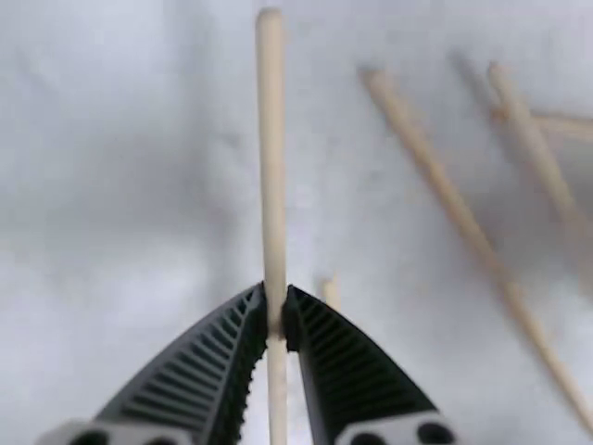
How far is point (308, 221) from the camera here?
141 mm

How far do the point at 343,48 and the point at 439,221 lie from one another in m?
0.064

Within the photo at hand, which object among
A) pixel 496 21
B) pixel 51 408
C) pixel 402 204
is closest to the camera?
pixel 496 21

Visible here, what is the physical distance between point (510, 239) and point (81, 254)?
0.148 m

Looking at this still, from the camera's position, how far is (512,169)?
5.28 inches

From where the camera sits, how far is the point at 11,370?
6.59 inches

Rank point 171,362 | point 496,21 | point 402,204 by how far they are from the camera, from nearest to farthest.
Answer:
point 171,362, point 496,21, point 402,204

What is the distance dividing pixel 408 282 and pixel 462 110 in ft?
0.201

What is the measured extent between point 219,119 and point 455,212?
0.083 metres

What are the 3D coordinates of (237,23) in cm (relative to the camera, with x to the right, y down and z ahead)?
(-1.7, -5.6, 11.8)

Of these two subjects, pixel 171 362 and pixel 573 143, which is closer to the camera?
pixel 171 362

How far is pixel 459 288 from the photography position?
0.152 meters

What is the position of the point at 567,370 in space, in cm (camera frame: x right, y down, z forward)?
(10.9, 6.0, 16.8)

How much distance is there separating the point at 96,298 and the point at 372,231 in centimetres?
10.2

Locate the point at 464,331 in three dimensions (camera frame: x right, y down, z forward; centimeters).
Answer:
(6.4, 4.2, 16.0)

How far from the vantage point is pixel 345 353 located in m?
0.099

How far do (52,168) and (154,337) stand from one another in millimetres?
71

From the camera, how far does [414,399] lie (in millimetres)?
85

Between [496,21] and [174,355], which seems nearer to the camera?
[174,355]

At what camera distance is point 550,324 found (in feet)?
0.521

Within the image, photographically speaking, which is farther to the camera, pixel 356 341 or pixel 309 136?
pixel 309 136

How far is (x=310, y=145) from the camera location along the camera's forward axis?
131mm

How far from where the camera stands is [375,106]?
0.126 m
